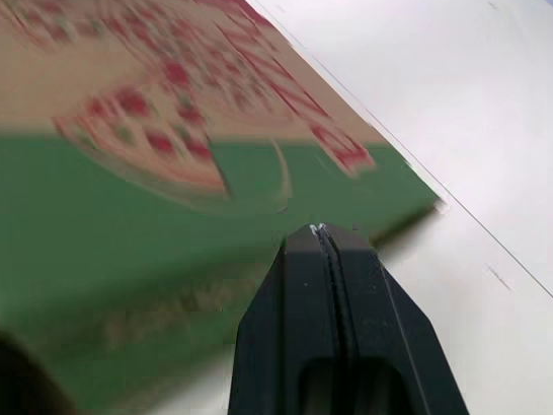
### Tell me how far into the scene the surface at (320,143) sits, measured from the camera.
7.9 in

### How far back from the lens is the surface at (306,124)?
8.2 in

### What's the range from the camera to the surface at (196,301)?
4.7 in

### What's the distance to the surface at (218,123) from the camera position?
6.5 in

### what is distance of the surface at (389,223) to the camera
7.5 in

